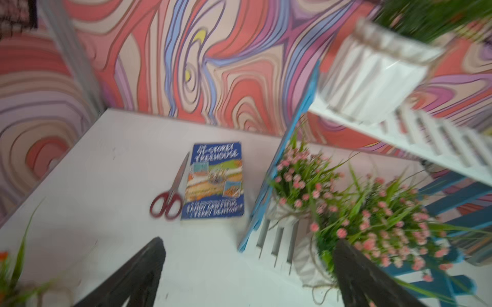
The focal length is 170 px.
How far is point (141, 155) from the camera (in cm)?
44.4
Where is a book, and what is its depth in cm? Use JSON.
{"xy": [214, 193], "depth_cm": 38.6}
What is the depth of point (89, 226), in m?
0.326
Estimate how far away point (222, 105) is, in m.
0.551
